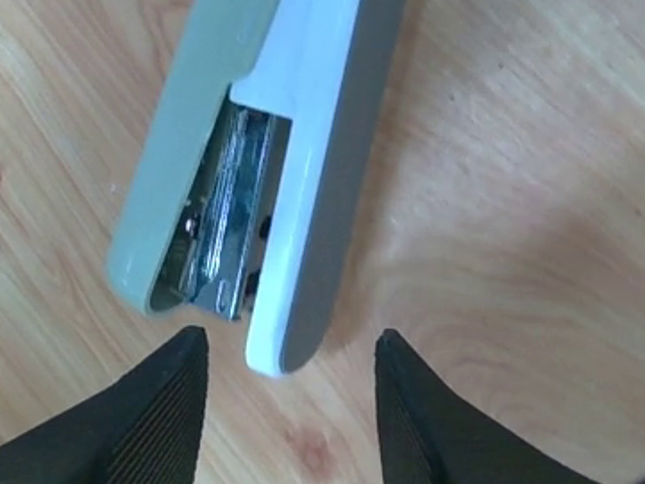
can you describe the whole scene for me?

a stapler with a pale green and white-grey body lies on a light wood-grain surface, with its shiny metal inner part showing. two black ridged gripper fingers reach in from the bottom of the view, on either side of the stapler's end.

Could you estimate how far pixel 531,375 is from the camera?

About 182 mm.

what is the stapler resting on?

the stapler is on a light wood-grain surface.

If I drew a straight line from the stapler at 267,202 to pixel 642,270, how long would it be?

About 85 mm.

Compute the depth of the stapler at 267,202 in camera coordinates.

About 179 mm.

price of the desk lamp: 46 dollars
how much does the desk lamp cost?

46 dollars

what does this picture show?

it's a close-up of a pale stapler on a wooden-looking surface, with two black gripper fingers at the bottom.

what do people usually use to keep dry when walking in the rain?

an umbrella or a raincoat

